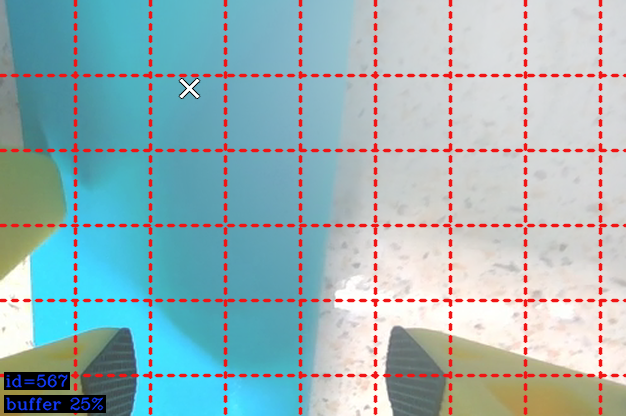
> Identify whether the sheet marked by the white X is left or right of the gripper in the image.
left
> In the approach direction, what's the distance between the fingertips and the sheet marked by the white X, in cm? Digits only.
5
